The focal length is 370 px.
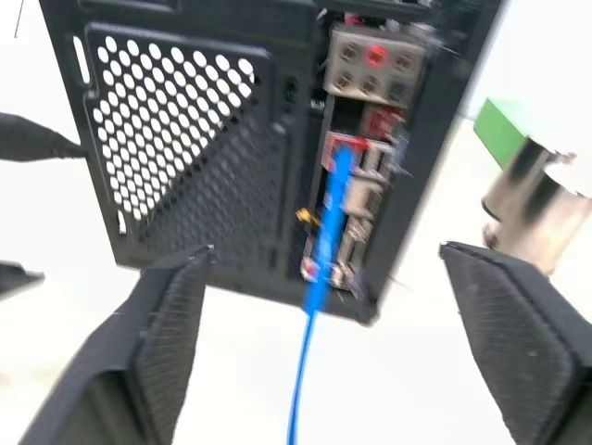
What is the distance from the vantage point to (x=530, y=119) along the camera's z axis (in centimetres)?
46.5

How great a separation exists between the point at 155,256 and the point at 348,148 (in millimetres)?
155

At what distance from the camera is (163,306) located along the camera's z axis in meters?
0.07

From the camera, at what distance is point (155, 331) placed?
0.06 metres

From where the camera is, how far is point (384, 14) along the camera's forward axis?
0.14 meters

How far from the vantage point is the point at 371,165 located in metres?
0.19

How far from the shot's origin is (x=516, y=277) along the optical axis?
75mm

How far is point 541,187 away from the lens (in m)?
0.30

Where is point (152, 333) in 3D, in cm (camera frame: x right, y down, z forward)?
(-2.5, 1.9, 6.3)

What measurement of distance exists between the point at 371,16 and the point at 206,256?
0.12 m

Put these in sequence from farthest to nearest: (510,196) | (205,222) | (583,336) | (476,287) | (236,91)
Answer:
(510,196), (205,222), (236,91), (476,287), (583,336)

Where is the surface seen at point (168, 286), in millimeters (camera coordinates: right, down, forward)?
(-26, 13, 74)

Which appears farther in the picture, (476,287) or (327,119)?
(327,119)

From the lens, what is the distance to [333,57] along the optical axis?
15.5 centimetres

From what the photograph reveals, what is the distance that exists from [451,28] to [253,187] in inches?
4.71

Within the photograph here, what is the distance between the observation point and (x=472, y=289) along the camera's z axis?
0.09 metres

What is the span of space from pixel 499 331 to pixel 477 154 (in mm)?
494

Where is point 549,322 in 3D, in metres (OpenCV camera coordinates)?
(0.045, 0.018, 0.064)

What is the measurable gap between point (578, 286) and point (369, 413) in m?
0.24

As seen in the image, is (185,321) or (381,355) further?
(381,355)

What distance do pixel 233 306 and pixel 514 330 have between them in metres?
0.21

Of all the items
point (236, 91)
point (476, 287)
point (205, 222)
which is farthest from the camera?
point (205, 222)
